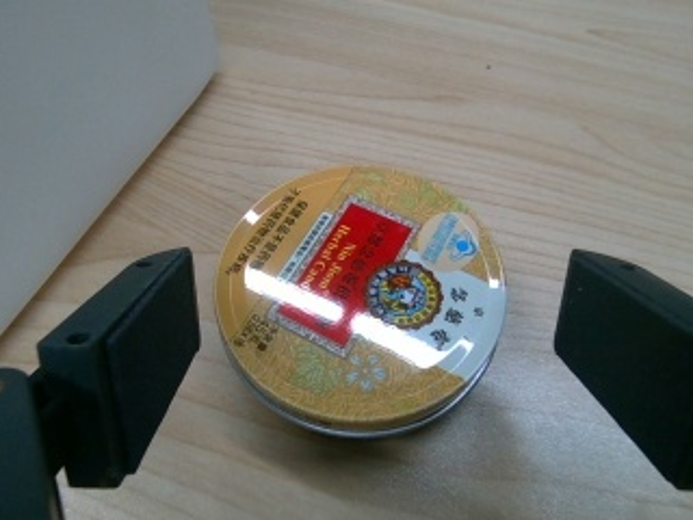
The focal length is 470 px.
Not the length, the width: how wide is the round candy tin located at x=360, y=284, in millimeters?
66 millimeters
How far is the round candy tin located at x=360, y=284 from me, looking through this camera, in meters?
0.11 meters
